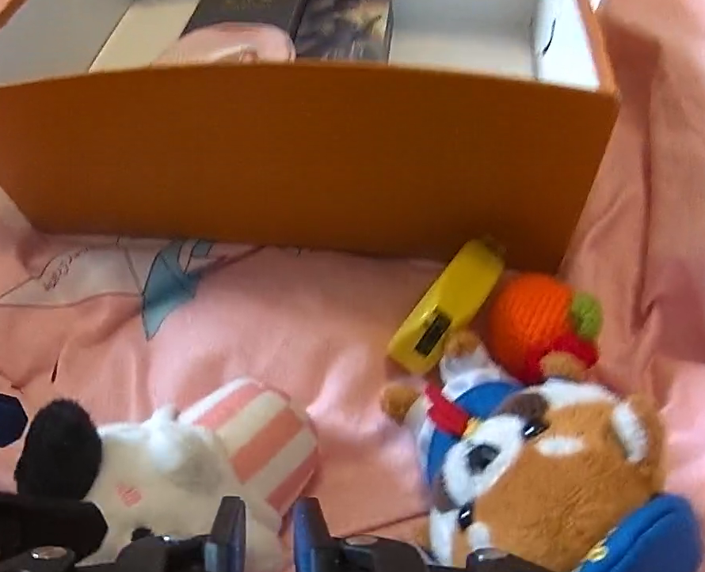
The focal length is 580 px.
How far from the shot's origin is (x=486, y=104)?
0.667 feet

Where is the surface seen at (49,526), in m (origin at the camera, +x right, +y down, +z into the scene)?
(-0.073, 0.058, 0.123)

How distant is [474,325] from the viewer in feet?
0.804

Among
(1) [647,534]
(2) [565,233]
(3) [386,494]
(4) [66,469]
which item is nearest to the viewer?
(1) [647,534]

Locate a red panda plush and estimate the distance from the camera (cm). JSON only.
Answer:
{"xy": [544, 463], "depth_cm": 13.7}

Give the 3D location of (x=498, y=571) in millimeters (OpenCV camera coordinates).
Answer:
(23, 42, 80)

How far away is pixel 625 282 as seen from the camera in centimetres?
26.4

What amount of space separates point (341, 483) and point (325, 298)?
0.091m

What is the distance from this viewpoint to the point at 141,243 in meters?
0.305

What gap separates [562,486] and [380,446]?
10.9 centimetres

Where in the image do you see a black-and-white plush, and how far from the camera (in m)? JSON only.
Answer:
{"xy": [156, 463], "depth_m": 0.172}

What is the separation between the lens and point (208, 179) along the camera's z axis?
0.862 ft

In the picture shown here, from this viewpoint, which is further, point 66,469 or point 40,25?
point 40,25

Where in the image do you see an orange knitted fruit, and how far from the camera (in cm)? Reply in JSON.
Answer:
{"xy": [536, 320], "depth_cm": 23.0}

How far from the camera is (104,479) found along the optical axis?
16.5cm

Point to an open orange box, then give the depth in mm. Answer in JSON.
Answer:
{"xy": [283, 154], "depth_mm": 243}

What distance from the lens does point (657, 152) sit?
10.34 inches

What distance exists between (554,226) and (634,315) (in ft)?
0.186

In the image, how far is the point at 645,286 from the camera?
0.826 ft

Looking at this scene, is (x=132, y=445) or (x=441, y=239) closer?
(x=132, y=445)
